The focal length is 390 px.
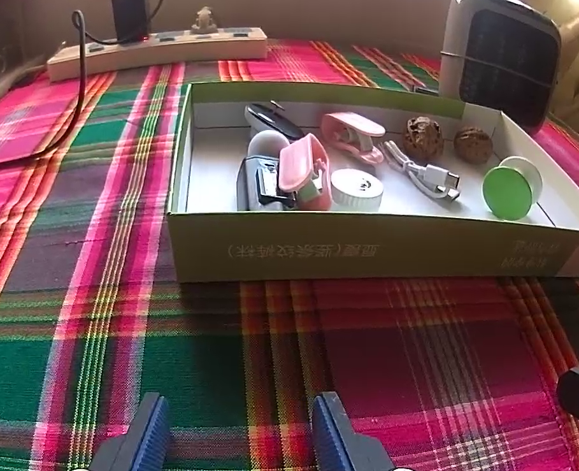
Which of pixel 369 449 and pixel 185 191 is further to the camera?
pixel 185 191

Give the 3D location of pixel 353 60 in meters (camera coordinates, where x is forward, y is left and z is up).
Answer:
(0.449, -0.082, 0.217)

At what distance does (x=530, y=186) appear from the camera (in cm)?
21.0

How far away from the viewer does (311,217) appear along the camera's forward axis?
0.14 m

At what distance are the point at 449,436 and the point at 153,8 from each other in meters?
0.62

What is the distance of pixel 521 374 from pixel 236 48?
40.2 centimetres

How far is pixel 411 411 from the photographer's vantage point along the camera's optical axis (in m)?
0.12

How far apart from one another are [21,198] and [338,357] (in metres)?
0.20

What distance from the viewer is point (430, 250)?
6.17 inches

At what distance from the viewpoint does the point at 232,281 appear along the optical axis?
15.8cm

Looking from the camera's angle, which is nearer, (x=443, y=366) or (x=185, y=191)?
(x=443, y=366)

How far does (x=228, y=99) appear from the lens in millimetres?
247

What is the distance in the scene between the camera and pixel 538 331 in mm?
156

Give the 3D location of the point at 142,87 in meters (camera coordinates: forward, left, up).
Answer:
(0.331, 0.131, 0.143)

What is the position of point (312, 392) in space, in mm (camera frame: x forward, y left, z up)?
(124, -9, -52)

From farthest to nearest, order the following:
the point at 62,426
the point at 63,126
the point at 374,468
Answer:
the point at 63,126 → the point at 62,426 → the point at 374,468

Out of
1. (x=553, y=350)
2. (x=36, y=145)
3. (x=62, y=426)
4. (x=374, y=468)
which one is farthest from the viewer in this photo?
(x=36, y=145)

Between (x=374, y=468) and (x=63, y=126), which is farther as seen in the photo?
(x=63, y=126)

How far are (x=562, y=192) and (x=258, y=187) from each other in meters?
0.20

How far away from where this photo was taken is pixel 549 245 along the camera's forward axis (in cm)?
16.4

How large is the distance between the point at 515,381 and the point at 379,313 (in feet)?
0.22

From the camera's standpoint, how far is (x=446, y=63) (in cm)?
31.4

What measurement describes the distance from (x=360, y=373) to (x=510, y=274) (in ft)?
0.33
